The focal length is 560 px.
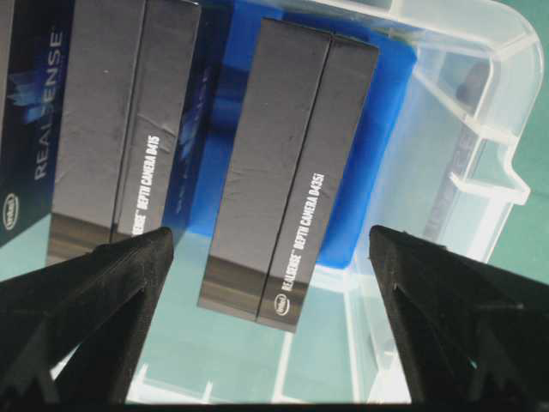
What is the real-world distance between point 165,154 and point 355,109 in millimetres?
88

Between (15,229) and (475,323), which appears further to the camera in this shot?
(15,229)

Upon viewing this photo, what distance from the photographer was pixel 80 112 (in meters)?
0.254

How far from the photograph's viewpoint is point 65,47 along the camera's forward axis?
29.8 cm

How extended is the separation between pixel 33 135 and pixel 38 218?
6.0 cm

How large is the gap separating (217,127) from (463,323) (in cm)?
26.0

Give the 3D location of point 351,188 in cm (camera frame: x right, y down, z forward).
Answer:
(4.9, -1.6, 34.1)

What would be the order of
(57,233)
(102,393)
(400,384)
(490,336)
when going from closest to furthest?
(490,336) < (102,393) < (400,384) < (57,233)

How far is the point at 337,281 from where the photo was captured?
37.0 cm

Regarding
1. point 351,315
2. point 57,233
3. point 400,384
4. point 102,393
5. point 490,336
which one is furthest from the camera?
point 351,315

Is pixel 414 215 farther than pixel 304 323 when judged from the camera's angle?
No

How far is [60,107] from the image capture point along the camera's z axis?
0.313 meters

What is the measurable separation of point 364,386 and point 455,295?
0.182 meters

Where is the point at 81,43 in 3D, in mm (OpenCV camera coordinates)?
(-83, -75, 244)

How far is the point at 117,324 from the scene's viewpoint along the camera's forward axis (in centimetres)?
12.9

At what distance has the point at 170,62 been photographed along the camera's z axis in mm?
243

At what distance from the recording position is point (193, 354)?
0.298 meters

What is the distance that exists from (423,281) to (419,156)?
0.536 feet

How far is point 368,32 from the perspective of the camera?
304 millimetres

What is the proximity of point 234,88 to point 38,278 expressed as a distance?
242 millimetres

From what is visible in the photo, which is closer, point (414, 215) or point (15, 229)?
point (414, 215)

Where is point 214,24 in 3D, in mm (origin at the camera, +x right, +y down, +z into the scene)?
(-28, -93, 273)

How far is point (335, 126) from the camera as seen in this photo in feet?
0.794
